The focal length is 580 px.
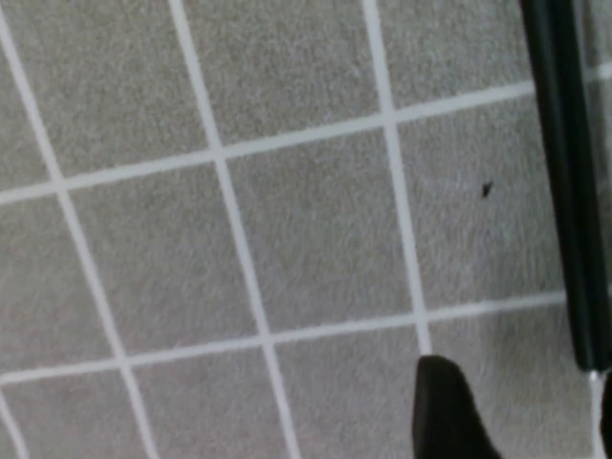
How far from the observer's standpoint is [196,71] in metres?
0.119

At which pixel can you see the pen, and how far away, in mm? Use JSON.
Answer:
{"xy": [564, 172], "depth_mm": 117}

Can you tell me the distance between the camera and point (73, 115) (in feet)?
0.399

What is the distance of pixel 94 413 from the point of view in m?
0.143

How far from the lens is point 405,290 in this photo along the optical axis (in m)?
0.134

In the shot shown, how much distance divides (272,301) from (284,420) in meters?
0.032

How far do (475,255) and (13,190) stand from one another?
102 mm

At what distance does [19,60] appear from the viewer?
11.8cm

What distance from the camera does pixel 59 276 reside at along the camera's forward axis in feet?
0.433

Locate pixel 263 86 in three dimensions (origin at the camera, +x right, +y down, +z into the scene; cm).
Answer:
(-0.8, -3.2, 12.0)

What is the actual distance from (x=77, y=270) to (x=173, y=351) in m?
0.029

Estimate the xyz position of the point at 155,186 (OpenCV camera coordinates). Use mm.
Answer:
(-32, -12, 126)

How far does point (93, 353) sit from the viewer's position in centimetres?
13.8

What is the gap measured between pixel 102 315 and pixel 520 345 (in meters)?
0.098

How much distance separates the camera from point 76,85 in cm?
12.0
